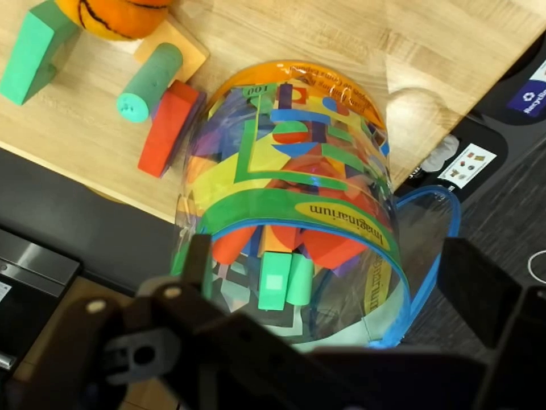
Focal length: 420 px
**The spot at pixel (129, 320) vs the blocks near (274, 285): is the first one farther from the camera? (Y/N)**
N

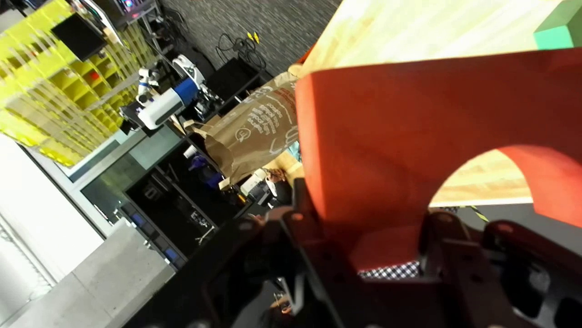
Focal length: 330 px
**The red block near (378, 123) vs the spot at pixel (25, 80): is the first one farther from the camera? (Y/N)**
N

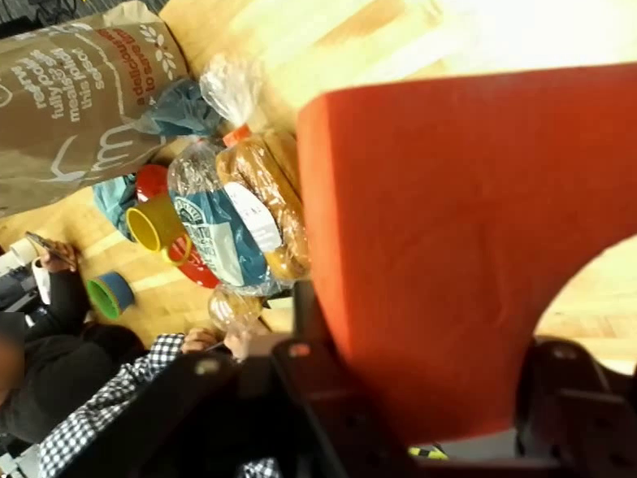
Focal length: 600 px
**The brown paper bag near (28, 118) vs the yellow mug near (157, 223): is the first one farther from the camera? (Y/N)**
N

